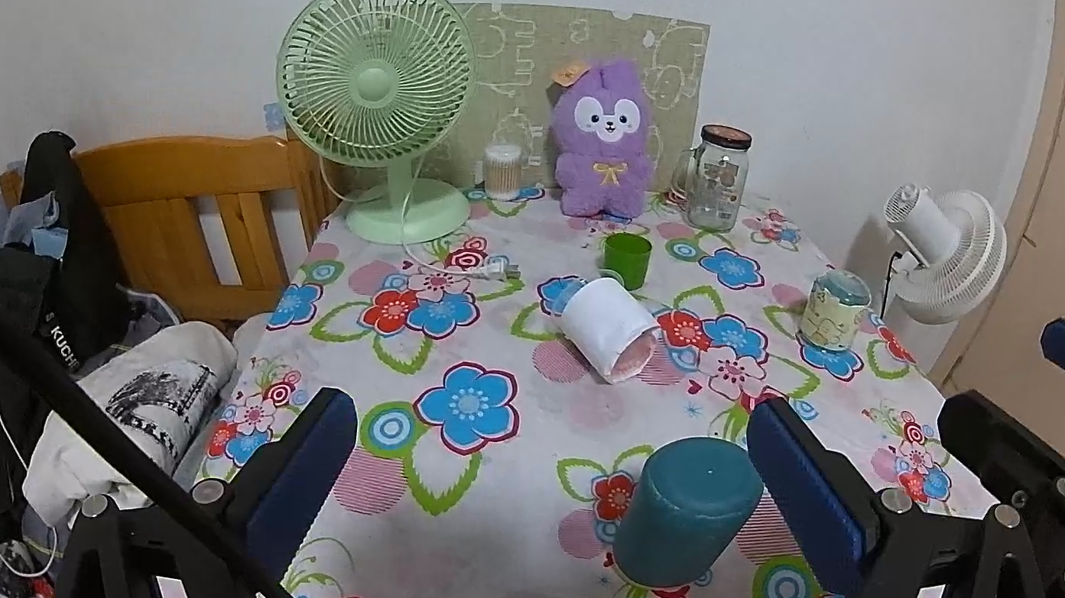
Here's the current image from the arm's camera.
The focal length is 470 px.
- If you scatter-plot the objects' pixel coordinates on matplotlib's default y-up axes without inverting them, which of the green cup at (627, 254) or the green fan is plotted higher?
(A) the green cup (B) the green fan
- A
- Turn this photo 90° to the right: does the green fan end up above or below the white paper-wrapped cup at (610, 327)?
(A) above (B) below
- A
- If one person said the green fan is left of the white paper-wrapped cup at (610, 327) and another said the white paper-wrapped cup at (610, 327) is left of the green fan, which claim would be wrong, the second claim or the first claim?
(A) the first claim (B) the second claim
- B
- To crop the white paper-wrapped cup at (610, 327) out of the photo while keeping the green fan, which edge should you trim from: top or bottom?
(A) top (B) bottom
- B
